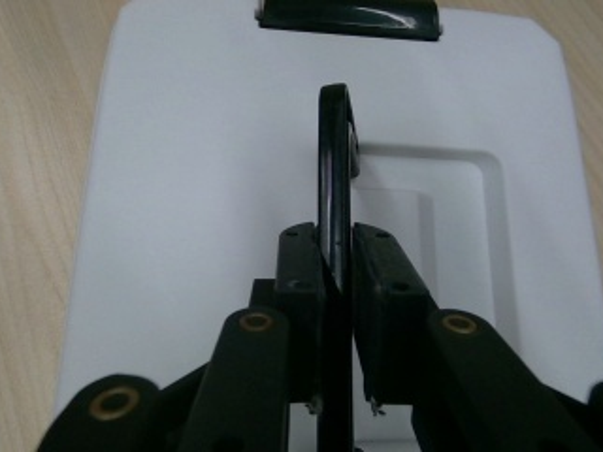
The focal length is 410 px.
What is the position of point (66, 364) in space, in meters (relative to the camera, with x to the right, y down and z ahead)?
(-0.069, 0.041, 0.118)

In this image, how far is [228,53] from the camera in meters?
0.146

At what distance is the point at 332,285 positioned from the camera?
0.089 metres

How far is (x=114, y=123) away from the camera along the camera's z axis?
136 mm

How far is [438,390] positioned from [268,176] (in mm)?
90

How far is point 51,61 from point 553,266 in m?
0.210

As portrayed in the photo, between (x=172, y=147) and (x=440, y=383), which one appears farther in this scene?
(x=172, y=147)

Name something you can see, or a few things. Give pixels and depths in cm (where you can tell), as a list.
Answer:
- white lid [176, 189]: 13.3 cm
- thin black handle [332, 142]: 9.6 cm
- glossy black latch [347, 17]

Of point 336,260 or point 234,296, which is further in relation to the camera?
point 234,296

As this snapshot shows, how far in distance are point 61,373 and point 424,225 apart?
0.123m

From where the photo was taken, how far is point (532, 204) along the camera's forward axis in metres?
0.146

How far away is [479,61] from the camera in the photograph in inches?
6.16

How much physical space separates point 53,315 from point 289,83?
12.0cm

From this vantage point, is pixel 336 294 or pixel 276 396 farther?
pixel 336 294

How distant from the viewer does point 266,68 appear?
0.146m

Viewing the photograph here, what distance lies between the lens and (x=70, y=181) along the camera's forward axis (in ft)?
0.519

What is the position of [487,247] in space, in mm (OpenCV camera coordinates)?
(65, 8, 145)

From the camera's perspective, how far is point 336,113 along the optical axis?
0.096 m
